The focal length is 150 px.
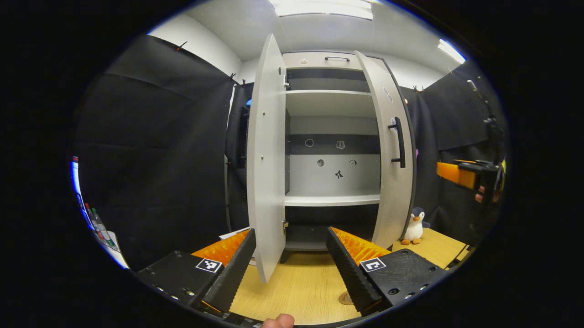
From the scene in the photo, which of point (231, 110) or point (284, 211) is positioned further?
point (231, 110)

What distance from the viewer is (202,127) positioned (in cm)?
78.0

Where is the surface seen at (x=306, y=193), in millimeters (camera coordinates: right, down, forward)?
(79, 163, 738)

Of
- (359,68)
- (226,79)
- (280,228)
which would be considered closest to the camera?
(280,228)

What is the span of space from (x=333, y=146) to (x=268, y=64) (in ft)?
1.81

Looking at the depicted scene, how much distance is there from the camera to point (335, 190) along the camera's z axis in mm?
720

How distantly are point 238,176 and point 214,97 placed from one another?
687mm

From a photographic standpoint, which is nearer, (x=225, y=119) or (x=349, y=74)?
(x=349, y=74)

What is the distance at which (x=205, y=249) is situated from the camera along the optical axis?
85 mm

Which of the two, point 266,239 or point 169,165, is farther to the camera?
point 169,165

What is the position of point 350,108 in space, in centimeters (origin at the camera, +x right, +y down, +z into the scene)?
(27.7, -30.7, 59.7)

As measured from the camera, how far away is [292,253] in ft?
1.85

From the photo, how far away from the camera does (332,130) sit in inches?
27.93

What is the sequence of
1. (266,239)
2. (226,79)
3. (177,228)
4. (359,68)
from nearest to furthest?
(266,239), (359,68), (177,228), (226,79)

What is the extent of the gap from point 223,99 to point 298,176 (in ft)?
2.95

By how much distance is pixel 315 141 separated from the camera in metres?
0.72

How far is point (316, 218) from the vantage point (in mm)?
695

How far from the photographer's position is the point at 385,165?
11.13 inches

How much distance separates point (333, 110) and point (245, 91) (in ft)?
2.97

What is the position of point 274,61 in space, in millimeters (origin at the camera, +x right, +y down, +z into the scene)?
(-46, -326, 301)

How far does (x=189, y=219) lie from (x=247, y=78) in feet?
7.31

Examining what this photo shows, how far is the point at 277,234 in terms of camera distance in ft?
1.09

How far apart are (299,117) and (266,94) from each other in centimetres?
49.4
